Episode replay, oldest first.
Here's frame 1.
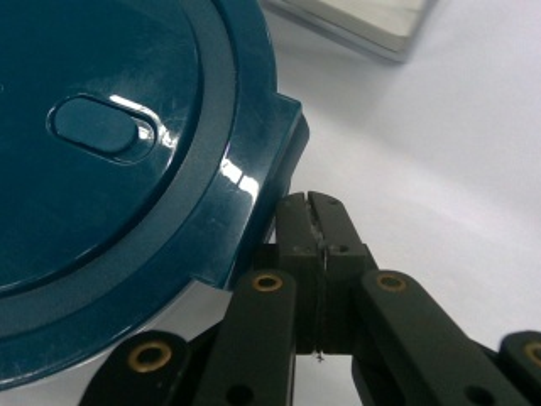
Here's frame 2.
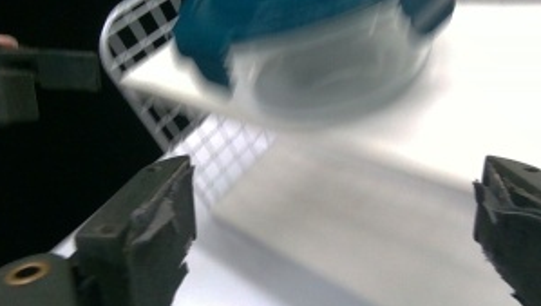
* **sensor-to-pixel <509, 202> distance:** 3 in
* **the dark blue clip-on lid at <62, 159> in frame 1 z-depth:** 4 in
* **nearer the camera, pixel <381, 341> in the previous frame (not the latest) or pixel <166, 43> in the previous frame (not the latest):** pixel <381, 341> in the previous frame (not the latest)
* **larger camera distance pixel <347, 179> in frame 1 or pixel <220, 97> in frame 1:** pixel <347, 179> in frame 1
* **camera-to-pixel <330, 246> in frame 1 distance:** 3 in
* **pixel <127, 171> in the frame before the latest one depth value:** 4 in
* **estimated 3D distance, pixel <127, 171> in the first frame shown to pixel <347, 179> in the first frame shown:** 4 in
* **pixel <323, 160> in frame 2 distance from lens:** 19 in
